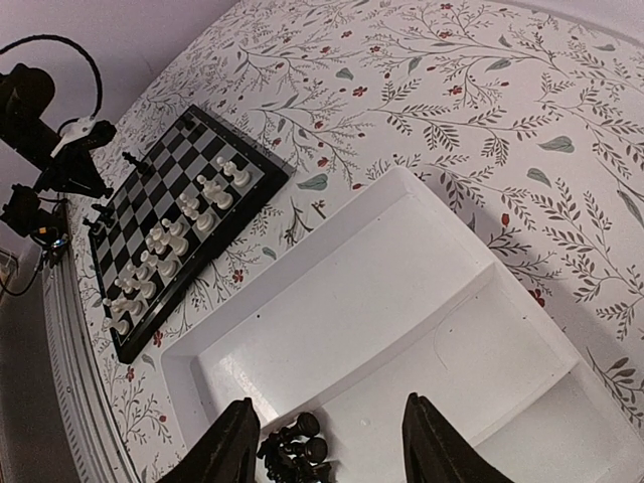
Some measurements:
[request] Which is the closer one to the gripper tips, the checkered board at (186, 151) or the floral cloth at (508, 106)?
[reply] the floral cloth
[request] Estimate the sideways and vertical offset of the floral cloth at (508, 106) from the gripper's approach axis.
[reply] 169 mm to the right, then 84 mm up
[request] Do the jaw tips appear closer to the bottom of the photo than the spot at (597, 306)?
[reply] yes
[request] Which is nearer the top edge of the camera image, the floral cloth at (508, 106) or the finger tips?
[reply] the floral cloth at (508, 106)
